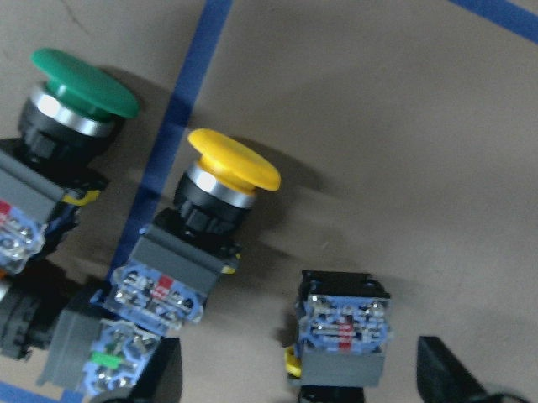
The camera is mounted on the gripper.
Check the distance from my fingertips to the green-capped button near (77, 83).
131 mm
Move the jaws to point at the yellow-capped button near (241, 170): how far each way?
left: 23 mm / up: 71 mm
